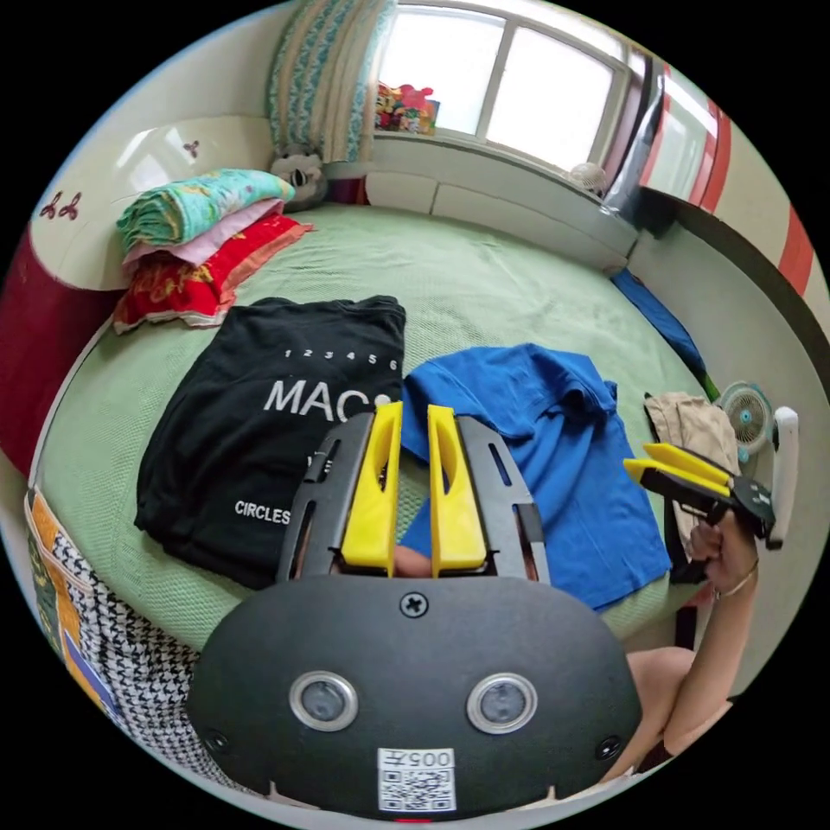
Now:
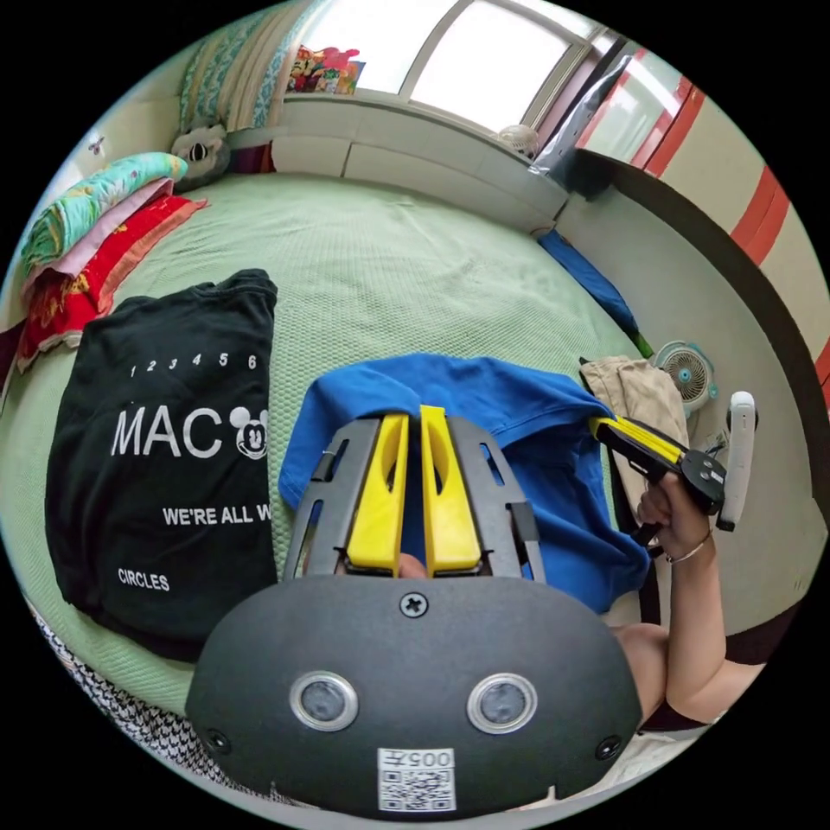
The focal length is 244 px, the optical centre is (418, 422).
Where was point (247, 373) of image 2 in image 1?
[389, 372]
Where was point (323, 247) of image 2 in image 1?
[429, 282]
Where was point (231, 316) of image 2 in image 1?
[374, 329]
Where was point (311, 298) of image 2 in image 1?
[425, 324]
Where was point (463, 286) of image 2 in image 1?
[545, 324]
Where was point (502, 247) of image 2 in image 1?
[578, 287]
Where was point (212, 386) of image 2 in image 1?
[362, 376]
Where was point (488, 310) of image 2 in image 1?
[565, 346]
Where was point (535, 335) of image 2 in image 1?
[606, 371]
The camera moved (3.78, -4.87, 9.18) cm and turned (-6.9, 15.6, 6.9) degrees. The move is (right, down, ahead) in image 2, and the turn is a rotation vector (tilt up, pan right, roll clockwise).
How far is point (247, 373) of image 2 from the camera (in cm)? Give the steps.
Match in image 1: (389, 372)
Lens distortion: too large to triangulate
Estimated depth: about 21.6 cm
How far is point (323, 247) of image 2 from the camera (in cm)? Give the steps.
Match in image 1: (429, 282)
Lens distortion: too large to triangulate
Estimated depth: about 45.8 cm
